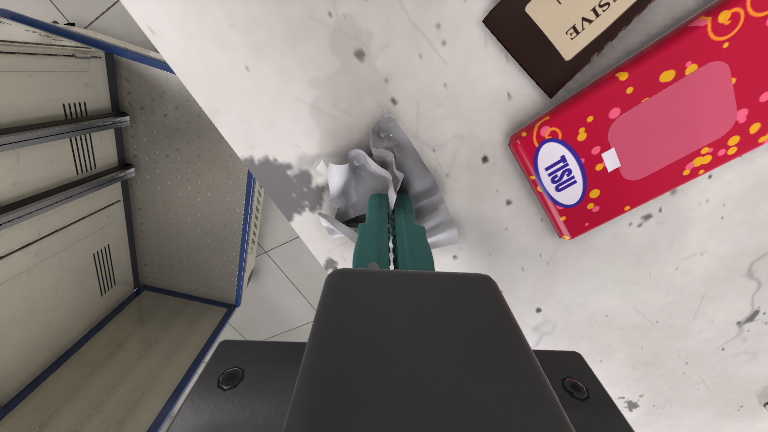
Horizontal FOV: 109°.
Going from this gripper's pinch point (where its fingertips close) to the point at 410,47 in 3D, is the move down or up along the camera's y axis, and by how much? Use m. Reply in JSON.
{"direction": "up", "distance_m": 0.075}

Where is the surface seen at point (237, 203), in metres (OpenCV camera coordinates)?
(-0.437, -0.037, 0.822)

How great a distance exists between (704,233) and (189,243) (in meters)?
1.099

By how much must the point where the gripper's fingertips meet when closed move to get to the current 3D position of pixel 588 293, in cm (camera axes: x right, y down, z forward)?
(14.7, 6.3, 3.5)

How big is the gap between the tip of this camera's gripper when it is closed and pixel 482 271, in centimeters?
8.4

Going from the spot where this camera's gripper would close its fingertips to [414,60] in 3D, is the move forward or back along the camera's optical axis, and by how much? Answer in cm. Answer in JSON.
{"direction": "back", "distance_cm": 3.4}

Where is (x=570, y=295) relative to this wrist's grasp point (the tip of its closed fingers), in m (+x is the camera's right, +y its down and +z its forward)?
(0.135, 0.065, 0.036)

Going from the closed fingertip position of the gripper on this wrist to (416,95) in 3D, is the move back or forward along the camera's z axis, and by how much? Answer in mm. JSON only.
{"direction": "back", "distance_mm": 27}

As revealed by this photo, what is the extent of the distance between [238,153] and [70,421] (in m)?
0.939

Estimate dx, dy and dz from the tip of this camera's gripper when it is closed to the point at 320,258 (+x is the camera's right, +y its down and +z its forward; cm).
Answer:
(-4.7, 3.5, 2.1)

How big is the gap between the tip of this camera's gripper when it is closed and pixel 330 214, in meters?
0.038

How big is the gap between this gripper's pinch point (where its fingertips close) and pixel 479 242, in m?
0.066

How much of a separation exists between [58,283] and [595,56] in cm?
105.4

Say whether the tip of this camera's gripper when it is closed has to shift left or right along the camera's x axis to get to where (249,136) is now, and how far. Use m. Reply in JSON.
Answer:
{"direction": "left", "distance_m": 0.077}

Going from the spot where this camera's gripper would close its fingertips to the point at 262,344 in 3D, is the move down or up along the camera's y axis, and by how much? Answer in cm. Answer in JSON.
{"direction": "down", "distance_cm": 3.4}

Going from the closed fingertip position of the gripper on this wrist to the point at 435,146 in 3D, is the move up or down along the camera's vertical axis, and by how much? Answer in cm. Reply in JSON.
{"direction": "up", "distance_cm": 3.3}

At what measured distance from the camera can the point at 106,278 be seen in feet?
2.630

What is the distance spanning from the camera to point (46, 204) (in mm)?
558

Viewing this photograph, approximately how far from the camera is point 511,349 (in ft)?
0.120

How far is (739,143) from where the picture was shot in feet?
0.454
